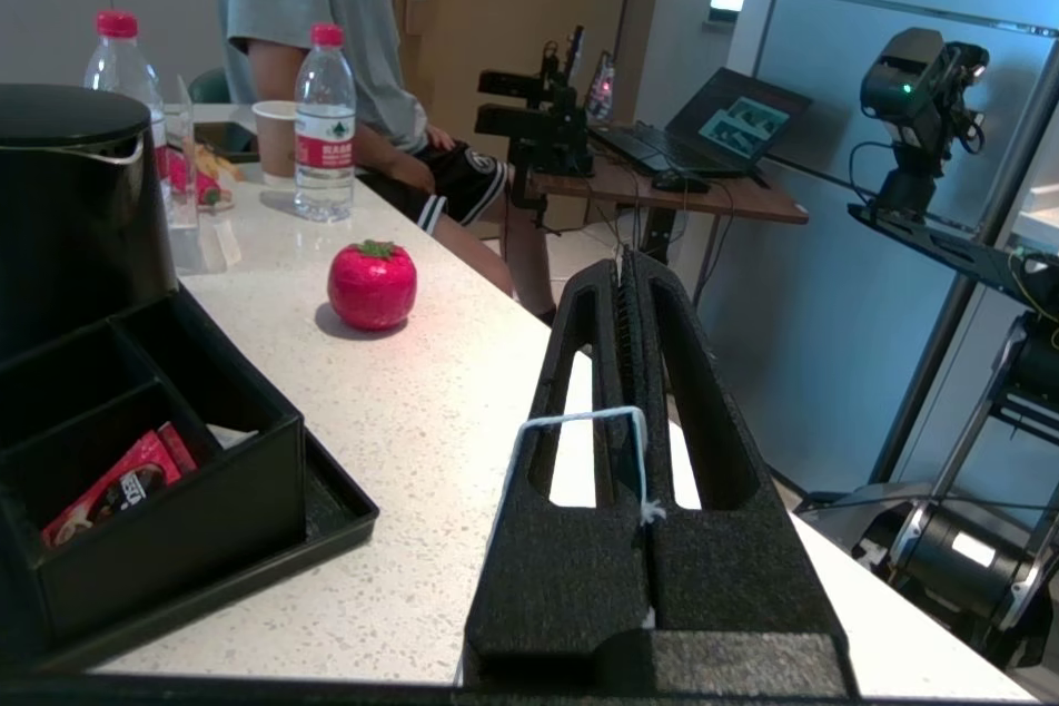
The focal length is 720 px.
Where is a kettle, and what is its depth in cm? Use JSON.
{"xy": [38, 178], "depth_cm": 39.3}
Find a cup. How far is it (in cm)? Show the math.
Position in the image: (275, 114)
Edge pixels: (273, 100), (273, 184)
Span in pixels = 184 - 100 = 84 px
True span ~ 10.1 cm
Depth = focal length * true span / span in pixels = 720 * 10.1 / 84 = 86.6 cm
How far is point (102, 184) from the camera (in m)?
0.413
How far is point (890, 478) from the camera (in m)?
1.541
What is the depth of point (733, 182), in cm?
139.7
